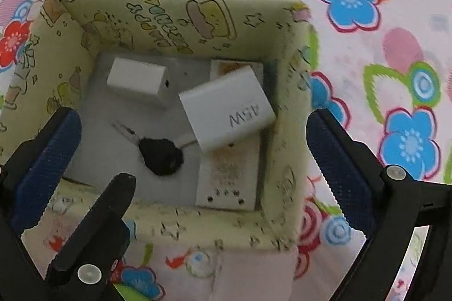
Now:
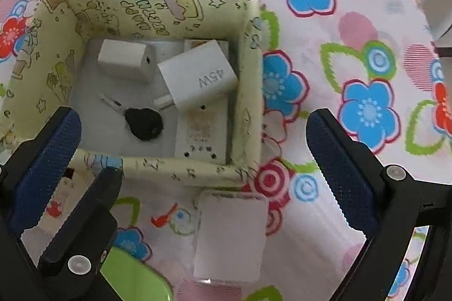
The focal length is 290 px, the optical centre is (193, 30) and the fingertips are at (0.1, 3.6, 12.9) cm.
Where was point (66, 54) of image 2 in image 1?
[71, 73]
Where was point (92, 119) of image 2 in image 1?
[100, 146]
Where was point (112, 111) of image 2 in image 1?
[124, 139]
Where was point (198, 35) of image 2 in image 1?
[228, 56]
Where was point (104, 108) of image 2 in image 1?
[114, 134]
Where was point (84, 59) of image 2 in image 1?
[92, 76]
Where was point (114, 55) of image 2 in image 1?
[127, 78]
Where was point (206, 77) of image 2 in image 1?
[238, 114]
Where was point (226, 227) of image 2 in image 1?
[250, 278]
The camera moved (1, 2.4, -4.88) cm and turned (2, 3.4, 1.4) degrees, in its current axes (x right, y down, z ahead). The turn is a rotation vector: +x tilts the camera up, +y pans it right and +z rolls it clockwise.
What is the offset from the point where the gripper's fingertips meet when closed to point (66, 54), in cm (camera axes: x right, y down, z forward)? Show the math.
Same point in image 1: (71, 73)
Lens distortion: large, but it has little effect on this depth
Without the rotation = (71, 73) rotated by (-2, -3.4, -1.4) degrees = (51, 88)
Disparity in y = 88 - 54 = 34 px
Pixels from centre = 88 - 30 = 58 px
Depth = (focal length × move down - pixels from centre × move ahead) / disparity = (290 × 2.4 - 58 × (-4.88)) / 34 = (696 - (-283.04)) / 34 = 979.04 / 34 = 28.8 cm
Right of the camera ≈ -13.5 cm
Down from the camera ≈ 2.6 cm
From the fingertips = (right, down, depth) - fingertips = (-13.5, 2.6, 28.8) - (0.1, 3.6, 12.9) = (-13.6, -1.0, 15.9) cm
Between the fingers? no
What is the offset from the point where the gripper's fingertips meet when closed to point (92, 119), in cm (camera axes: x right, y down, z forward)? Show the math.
Same point in image 1: (100, 146)
Lens distortion: too large to triangulate
Estimated depth ≈ 27.7 cm
Right of the camera ≈ -10.4 cm
Down from the camera ≈ 9.2 cm
From the fingertips = (right, down, depth) - fingertips = (-10.4, 9.2, 27.7) - (0.1, 3.6, 12.9) = (-10.5, 5.6, 14.8) cm
Between the fingers? no
